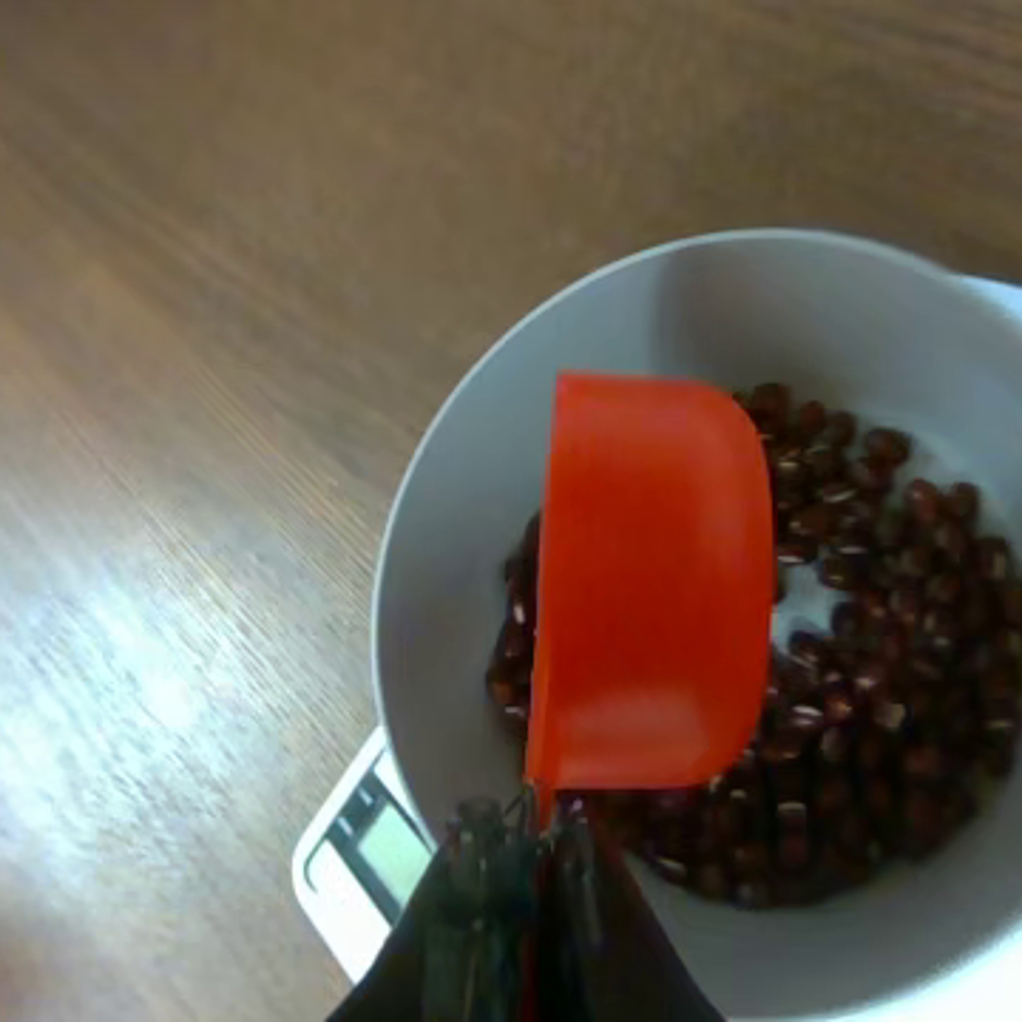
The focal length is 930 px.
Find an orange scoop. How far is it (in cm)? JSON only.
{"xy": [654, 535], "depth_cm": 10.8}
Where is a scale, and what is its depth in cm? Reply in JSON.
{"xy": [364, 847], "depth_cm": 23.6}
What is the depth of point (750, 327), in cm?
16.3
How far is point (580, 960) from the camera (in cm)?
6.2
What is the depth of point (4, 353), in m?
0.386
